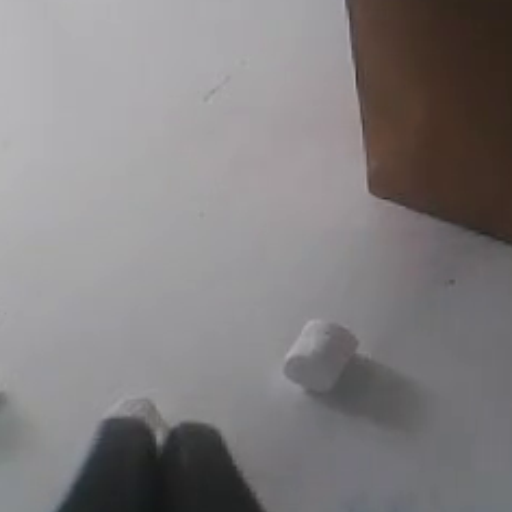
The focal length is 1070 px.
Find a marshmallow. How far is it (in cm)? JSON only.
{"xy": [324, 348], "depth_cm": 44.2}
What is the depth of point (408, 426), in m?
0.423
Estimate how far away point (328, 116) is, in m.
0.613
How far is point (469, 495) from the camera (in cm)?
39.1
